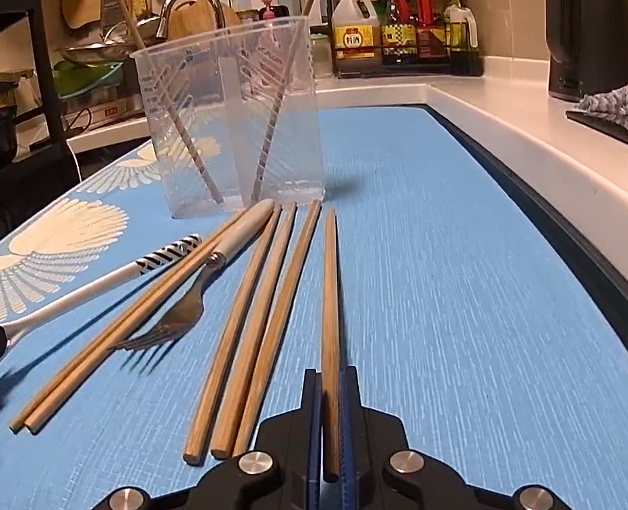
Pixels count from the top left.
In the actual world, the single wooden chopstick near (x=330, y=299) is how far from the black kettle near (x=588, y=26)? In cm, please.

57.4 centimeters

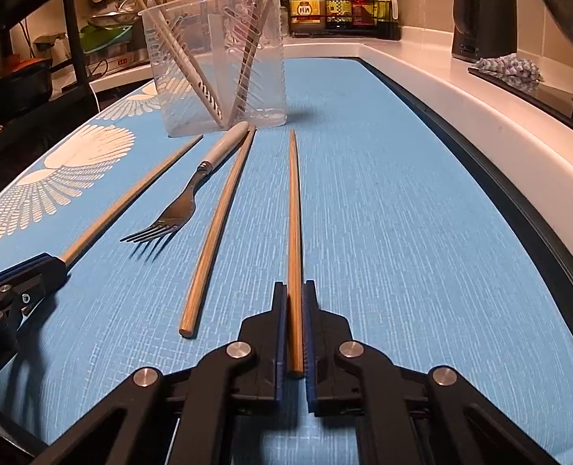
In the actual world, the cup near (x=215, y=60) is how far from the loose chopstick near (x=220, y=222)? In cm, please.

19.4 centimeters

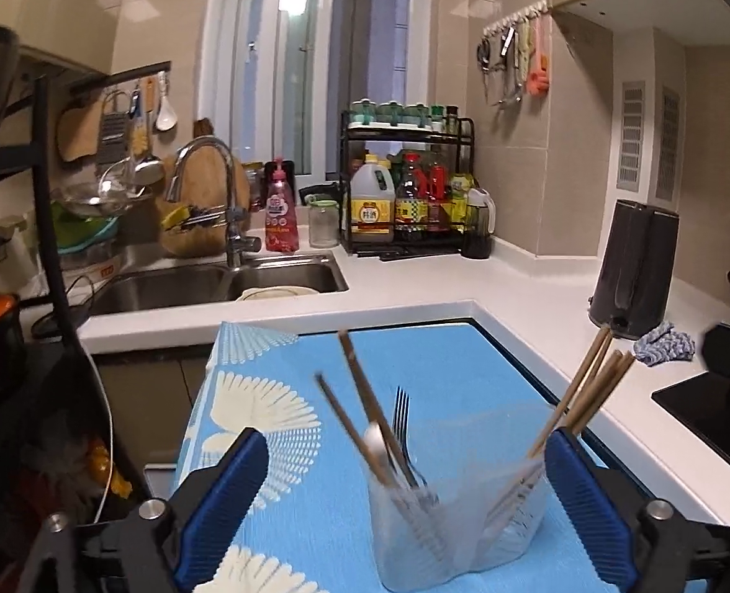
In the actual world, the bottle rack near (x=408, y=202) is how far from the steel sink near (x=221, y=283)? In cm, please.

55.4 centimeters

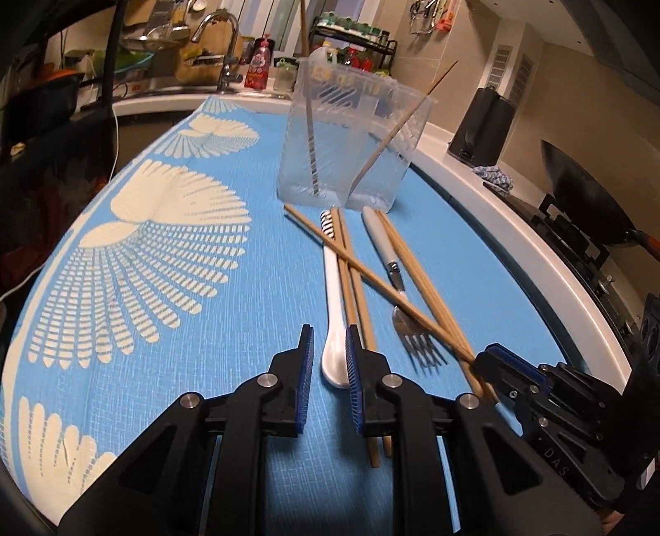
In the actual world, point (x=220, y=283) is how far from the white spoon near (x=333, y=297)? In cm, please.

7.7 centimeters

